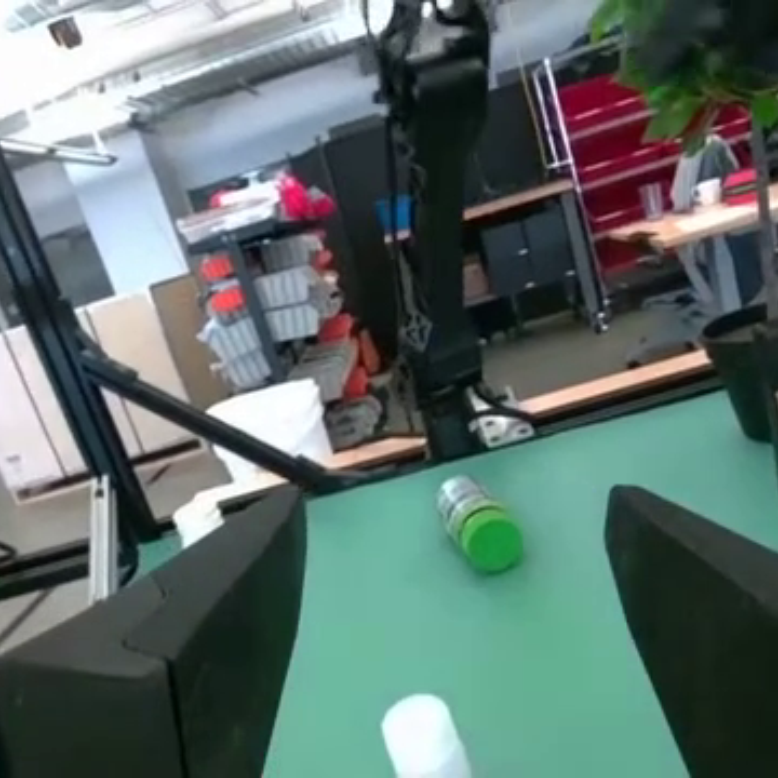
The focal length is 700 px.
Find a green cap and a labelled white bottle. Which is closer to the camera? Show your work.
Green cap: at (493, 539), depth: about 51.5 cm
Labelled white bottle: at (424, 746), depth: about 30.3 cm
Depths: 30.3 < 51.5
Closer: labelled white bottle
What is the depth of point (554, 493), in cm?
61.3
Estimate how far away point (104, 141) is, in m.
4.566
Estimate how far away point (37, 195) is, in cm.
447.9
